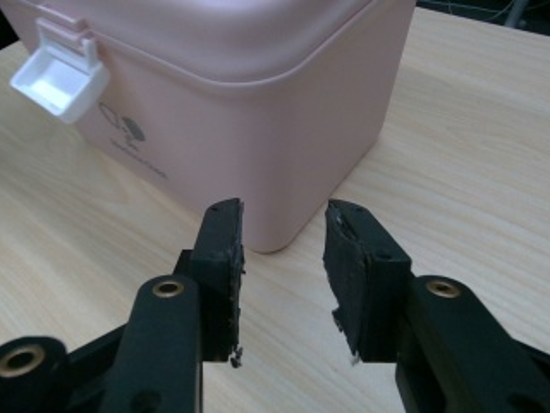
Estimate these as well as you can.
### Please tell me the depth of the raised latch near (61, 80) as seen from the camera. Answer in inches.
Its depth is about 6.5 inches.

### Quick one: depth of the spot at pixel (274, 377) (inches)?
Its depth is about 7.4 inches.

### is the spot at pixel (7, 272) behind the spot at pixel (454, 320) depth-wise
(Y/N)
Y

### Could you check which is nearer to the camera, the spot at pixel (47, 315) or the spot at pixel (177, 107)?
The spot at pixel (177, 107) is nearer.

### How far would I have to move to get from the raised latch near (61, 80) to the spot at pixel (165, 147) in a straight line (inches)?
approx 2.3 inches

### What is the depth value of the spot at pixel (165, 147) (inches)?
Looks like 7.7 inches.

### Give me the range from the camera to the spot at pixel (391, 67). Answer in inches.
Around 9.0 inches.

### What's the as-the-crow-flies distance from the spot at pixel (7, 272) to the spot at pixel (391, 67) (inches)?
About 10.7 inches, straight-line.

